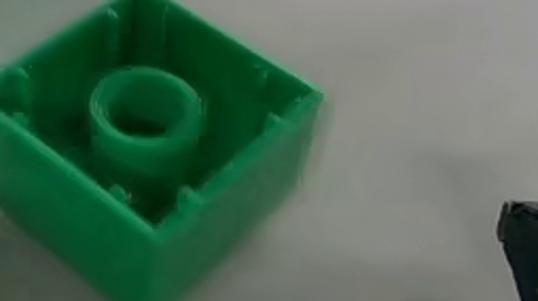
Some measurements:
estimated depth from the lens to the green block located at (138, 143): 103 millimeters.
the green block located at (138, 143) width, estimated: 36 millimeters.
